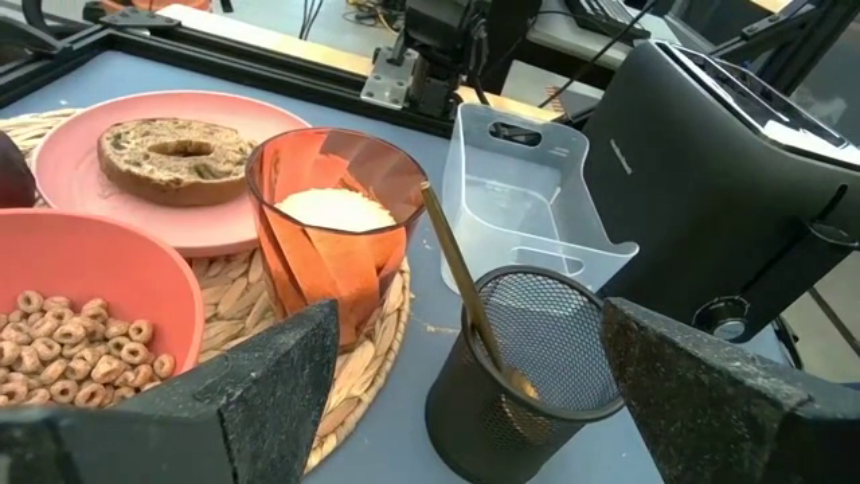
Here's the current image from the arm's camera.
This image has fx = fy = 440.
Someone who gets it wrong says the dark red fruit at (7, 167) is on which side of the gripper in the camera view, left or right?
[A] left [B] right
[B] right
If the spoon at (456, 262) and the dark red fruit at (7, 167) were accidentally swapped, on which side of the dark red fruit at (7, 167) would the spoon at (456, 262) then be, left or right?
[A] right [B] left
[B] left
